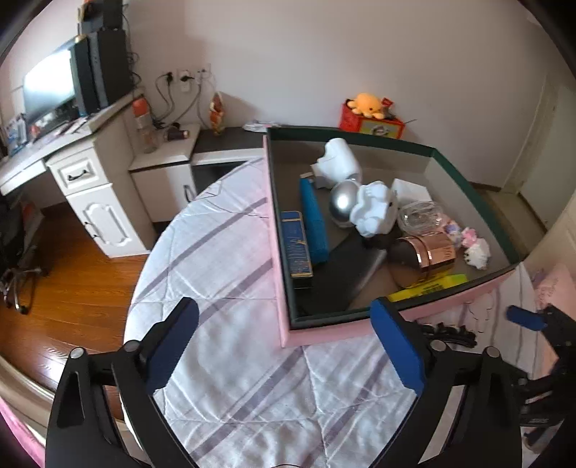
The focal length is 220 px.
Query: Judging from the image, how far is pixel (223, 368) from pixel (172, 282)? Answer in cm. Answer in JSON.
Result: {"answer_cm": 8.6}
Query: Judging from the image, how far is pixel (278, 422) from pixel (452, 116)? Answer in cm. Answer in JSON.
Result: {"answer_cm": 198.1}
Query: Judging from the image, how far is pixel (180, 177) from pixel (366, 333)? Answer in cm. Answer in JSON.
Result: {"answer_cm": 95.2}
